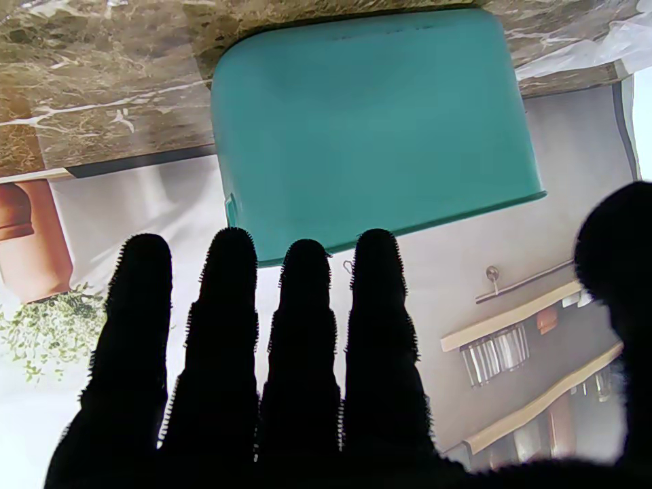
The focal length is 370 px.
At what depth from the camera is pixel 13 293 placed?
45.4cm

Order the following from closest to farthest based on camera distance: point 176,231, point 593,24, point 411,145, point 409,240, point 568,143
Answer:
1. point 411,145
2. point 593,24
3. point 176,231
4. point 409,240
5. point 568,143

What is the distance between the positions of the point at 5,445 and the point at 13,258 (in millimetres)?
247

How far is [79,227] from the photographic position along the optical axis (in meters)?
0.491

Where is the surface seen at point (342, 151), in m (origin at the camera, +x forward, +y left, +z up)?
(0.234, -0.010, 0.058)

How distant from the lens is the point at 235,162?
0.243 meters

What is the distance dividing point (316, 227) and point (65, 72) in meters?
0.182

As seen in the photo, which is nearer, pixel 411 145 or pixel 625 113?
pixel 411 145

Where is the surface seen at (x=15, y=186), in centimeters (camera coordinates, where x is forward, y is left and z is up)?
(44.7, 40.4, 7.6)

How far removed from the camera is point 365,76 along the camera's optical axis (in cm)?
24.2

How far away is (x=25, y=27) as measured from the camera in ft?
0.538

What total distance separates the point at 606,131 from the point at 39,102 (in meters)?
1.160

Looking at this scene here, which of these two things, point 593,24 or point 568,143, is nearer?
point 593,24

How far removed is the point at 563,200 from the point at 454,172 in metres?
0.776

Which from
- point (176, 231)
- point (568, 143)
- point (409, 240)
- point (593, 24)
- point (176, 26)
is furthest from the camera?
point (568, 143)

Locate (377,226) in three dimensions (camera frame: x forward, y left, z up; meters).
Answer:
(0.235, -0.032, 0.011)

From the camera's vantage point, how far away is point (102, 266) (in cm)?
50.6

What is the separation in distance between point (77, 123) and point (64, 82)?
0.291 feet

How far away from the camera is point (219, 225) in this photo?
0.580 metres

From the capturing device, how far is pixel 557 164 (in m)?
0.882

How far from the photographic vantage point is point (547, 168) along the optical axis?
0.866 metres

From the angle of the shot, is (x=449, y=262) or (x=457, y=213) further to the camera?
(x=449, y=262)

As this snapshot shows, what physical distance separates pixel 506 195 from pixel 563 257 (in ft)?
2.424
